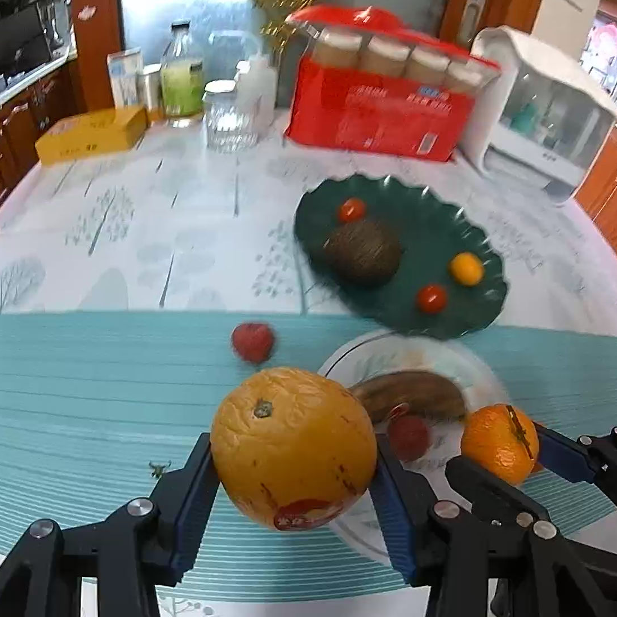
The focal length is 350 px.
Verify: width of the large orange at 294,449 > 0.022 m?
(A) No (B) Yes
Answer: B
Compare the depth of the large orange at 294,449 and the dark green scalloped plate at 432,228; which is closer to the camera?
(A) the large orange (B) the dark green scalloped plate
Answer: A
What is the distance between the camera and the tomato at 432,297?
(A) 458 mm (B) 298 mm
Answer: B
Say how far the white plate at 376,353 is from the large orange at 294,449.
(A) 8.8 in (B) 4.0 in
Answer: A
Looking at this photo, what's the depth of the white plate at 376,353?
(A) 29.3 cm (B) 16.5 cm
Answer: A
